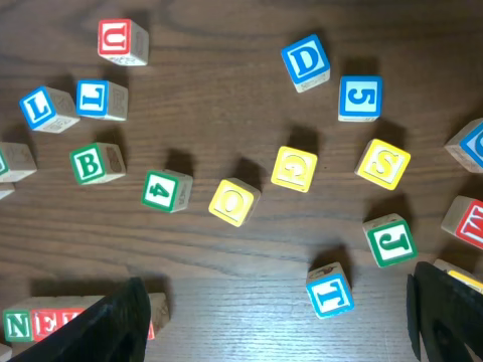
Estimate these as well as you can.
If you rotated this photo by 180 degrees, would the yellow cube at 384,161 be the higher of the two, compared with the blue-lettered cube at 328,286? no
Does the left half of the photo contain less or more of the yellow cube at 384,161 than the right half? less
